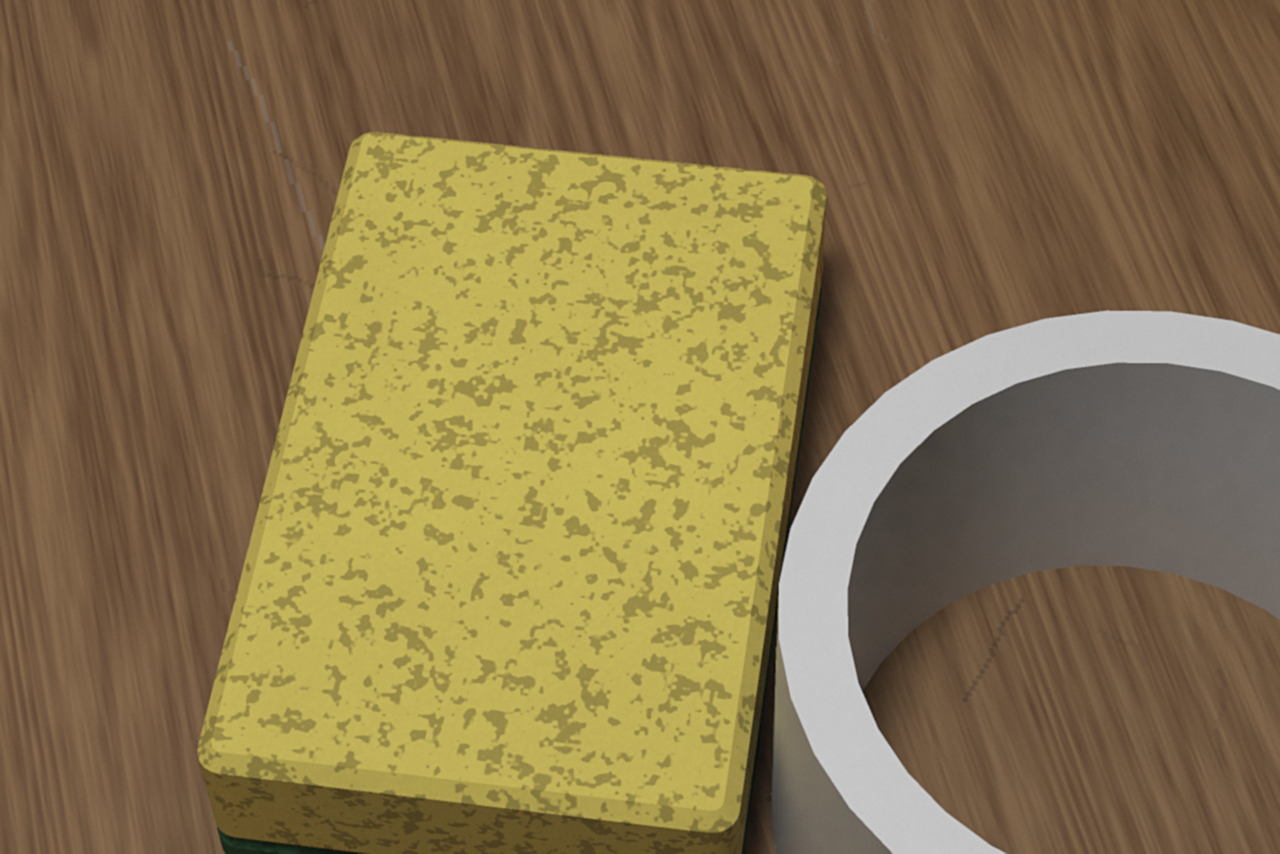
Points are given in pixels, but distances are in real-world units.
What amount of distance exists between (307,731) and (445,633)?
0.022 meters

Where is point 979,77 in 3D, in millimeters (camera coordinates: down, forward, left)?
(-54, 496, -53)

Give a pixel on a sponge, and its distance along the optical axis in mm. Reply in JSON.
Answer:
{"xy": [523, 511], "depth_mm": 418}

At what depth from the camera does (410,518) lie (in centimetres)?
41.8

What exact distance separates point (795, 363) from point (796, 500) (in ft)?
0.087

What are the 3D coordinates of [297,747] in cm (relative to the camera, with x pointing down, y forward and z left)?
(4.0, 39.8, 4.3)

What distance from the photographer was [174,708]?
1.420 feet

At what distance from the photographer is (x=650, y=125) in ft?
1.611

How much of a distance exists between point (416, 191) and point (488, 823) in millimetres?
98

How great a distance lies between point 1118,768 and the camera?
16.75 inches

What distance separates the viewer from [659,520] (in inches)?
16.41

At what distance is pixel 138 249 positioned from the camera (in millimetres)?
479

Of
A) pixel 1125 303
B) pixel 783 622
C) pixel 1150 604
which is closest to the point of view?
pixel 783 622

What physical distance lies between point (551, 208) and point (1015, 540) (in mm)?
80

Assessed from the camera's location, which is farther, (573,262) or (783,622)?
(573,262)

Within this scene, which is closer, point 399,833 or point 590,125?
point 399,833

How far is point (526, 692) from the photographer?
40.2cm

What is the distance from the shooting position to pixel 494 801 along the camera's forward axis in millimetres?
395
